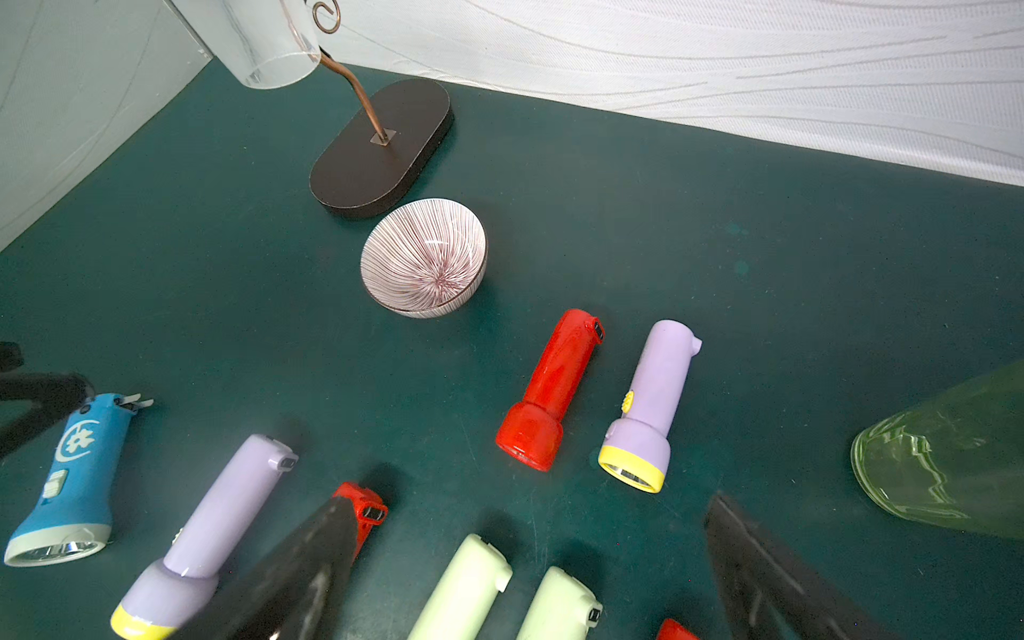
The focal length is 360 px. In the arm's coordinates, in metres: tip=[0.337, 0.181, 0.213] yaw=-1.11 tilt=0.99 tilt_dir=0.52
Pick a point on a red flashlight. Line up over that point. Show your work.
Red flashlight: at (528, 438)
Spot straight below the gripper: (547, 529)
Gap right in the picture ≈ -0.012 m
Gap up in the picture ≈ 0.053 m
Picture right, in the arm's axes = (cos(yaw), sin(yaw)) = (cos(-1.11), sin(-1.11)) = (0.445, -0.896)
Picture up, in the arm's axes = (-sin(yaw), cos(yaw)) = (0.896, 0.445)
Move = gap right × picture right + gap up × picture up = -0.012 × (0.445, -0.896) + 0.053 × (0.896, 0.445) = (0.042, 0.034) m
Goal = tip + move = (0.337, 0.181) + (0.042, 0.034) = (0.379, 0.215) m
Distance to move = √(0.042² + 0.034²) = 0.054 m
Lined up before moving (within 0.02 m)? 0.054 ≥ 0.02, so no
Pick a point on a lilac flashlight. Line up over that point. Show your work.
Lilac flashlight: at (634, 452)
Spot straight below the gripper: (547, 529)
Gap right in the picture ≈ 0.062 m
Gap up in the picture ≈ 0.044 m
Picture right, in the arm's axes = (cos(yaw), sin(yaw)) = (cos(-1.11), sin(-1.11)) = (0.445, -0.896)
Picture up, in the arm's axes = (-sin(yaw), cos(yaw)) = (0.896, 0.445)
Move = gap right × picture right + gap up × picture up = 0.062 × (0.445, -0.896) + 0.044 × (0.896, 0.445) = (0.067, -0.036) m
Goal = tip + move = (0.337, 0.181) + (0.067, -0.036) = (0.404, 0.145) m
Distance to move = √(0.067² + (-0.036)²) = 0.076 m
Lined up before moving (within 0.02 m)? 0.076 ≥ 0.02, so no
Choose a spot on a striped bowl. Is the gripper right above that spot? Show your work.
Striped bowl: at (424, 249)
Spot straight below the gripper: (547, 529)
Gap right in the picture ≈ -0.116 m
Gap up in the picture ≈ 0.226 m
Picture right, in the arm's axes = (cos(yaw), sin(yaw)) = (cos(-1.11), sin(-1.11)) = (0.445, -0.896)
Picture up, in the arm's axes = (-sin(yaw), cos(yaw)) = (0.896, 0.445)
Move = gap right × picture right + gap up × picture up = -0.116 × (0.445, -0.896) + 0.226 × (0.896, 0.445) = (0.151, 0.205) m
Goal = tip + move = (0.337, 0.181) + (0.151, 0.205) = (0.488, 0.386) m
Distance to move = √(0.151² + 0.205²) = 0.255 m
Lined up (within 0.02 m)? 0.255 ≥ 0.02, so no
